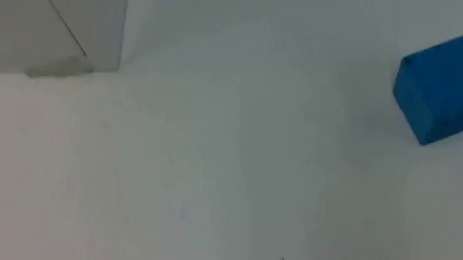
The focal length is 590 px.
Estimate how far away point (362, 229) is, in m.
0.407
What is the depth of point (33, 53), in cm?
43.8
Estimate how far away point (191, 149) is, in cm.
43.7
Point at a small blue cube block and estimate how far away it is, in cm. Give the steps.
Location: (448, 89)
Endpoints: (431, 47), (462, 130)
Span in the image = √((462 − 431)² + (130 − 47)²) = 89 px
True span ≈ 6.3 cm
Distance from the camera = focal length × true span / span in the image = 590 × 6.3 / 89 = 41.8 cm
